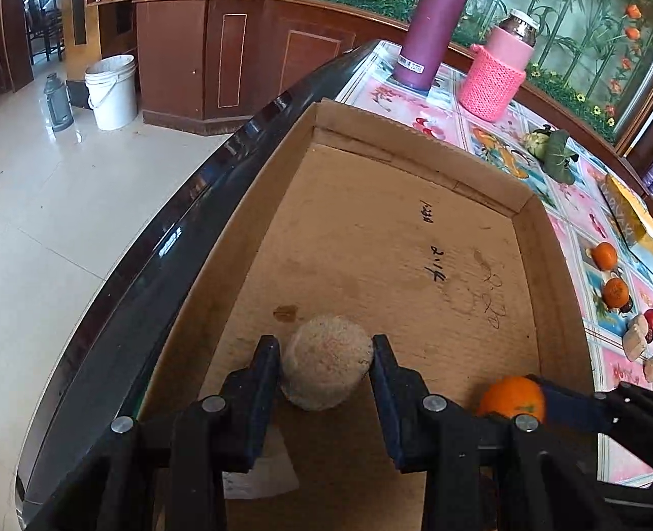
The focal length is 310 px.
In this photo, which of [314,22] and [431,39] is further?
[314,22]

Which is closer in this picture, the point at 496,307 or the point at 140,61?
the point at 496,307

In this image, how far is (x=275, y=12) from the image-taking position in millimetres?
976

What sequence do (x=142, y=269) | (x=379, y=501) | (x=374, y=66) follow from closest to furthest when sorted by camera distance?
(x=379, y=501), (x=142, y=269), (x=374, y=66)

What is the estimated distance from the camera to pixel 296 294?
15.6 cm

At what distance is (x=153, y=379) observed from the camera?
8.5 cm

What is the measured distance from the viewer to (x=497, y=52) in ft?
1.01

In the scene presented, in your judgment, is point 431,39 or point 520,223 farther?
point 431,39

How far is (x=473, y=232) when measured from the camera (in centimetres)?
21.9

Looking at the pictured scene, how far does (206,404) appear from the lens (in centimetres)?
7.7

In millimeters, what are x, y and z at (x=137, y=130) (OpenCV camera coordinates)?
(-1017, -726, 1345)

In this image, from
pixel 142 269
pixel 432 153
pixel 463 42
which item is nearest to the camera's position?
pixel 142 269

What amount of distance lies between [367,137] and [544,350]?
20.5cm

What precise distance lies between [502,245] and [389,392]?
0.19 m

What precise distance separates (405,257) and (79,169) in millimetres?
1628

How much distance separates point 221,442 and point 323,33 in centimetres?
138.3

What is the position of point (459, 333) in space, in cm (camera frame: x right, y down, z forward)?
(7.6, 3.8, 16.3)

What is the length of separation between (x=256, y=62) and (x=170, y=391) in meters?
1.48

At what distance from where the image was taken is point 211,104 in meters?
1.29

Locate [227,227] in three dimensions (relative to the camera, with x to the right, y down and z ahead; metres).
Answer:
(-0.041, -0.016, 0.125)

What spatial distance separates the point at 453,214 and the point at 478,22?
4.202ft

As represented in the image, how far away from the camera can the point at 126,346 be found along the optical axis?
12.4cm

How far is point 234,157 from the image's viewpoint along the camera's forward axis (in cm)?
21.9
